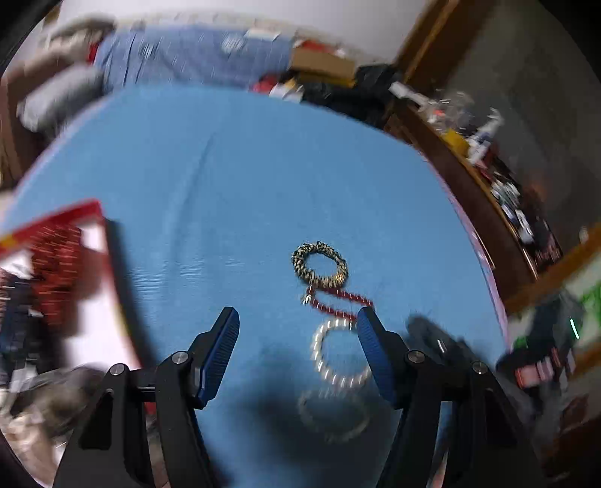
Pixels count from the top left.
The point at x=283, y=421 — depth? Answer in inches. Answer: Approximately 5.9 in.
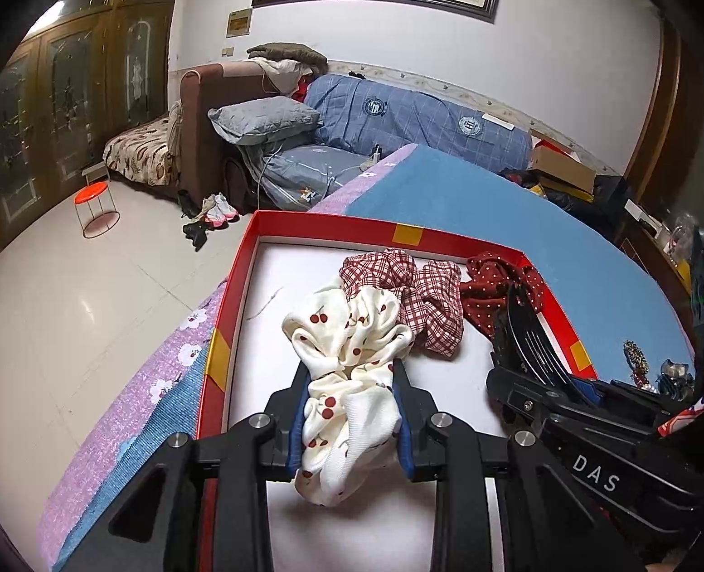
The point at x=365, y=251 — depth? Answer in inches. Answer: Approximately 9.1 in.
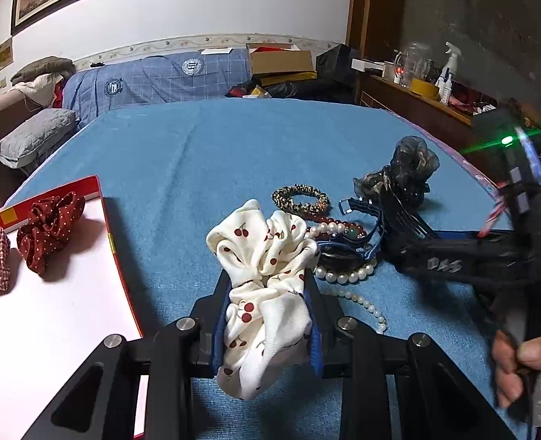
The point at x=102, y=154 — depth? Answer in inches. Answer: Approximately 13.2 in.
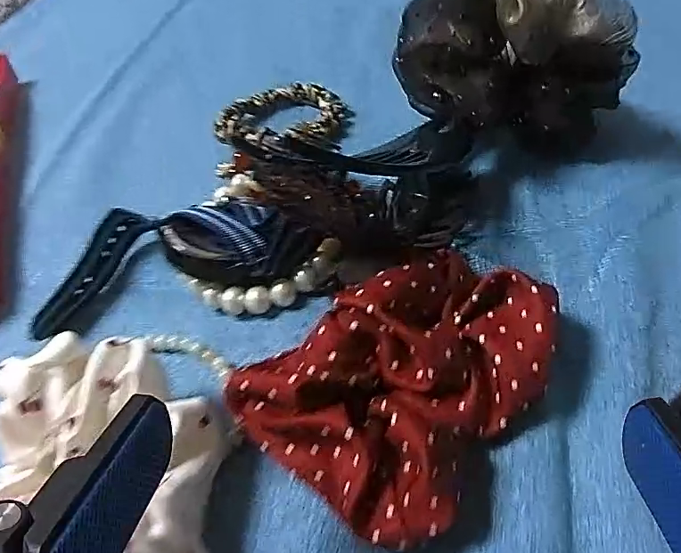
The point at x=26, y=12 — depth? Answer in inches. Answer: Approximately 20.4 in.
